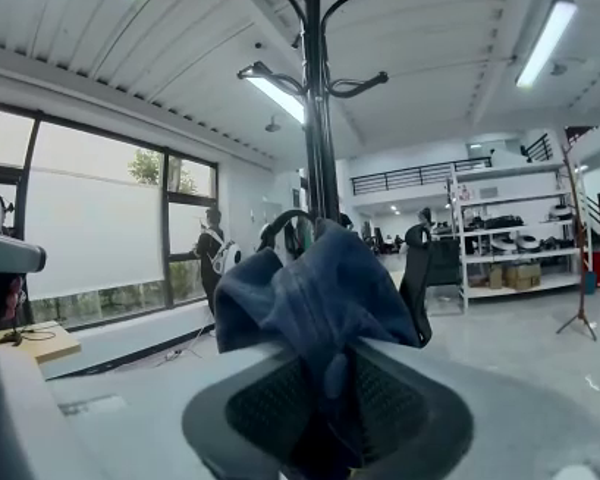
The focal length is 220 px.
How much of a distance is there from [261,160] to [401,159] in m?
3.748

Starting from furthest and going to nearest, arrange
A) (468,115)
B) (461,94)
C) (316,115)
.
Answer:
1. (468,115)
2. (461,94)
3. (316,115)

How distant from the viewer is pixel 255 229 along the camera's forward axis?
10.895 feet

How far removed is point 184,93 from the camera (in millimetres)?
2122

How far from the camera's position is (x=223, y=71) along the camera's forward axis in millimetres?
1868

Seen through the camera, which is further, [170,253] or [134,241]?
[170,253]

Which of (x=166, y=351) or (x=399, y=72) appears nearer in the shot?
(x=399, y=72)

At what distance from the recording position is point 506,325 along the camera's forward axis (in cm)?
163.3

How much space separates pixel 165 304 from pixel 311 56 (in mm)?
3284

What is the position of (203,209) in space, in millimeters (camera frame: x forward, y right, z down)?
(3354, -1517, -463)

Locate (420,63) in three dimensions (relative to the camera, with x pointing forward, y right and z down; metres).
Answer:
(1.703, 1.219, -1.879)

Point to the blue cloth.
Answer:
(302,288)

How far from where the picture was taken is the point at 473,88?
75.78 inches

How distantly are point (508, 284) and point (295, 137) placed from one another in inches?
154.33

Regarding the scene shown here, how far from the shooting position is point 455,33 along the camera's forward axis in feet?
3.951

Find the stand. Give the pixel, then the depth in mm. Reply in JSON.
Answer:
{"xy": [319, 97], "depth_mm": 345}

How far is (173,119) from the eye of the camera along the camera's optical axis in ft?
8.113

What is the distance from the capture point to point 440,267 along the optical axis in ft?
7.568

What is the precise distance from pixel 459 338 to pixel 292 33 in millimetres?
3218
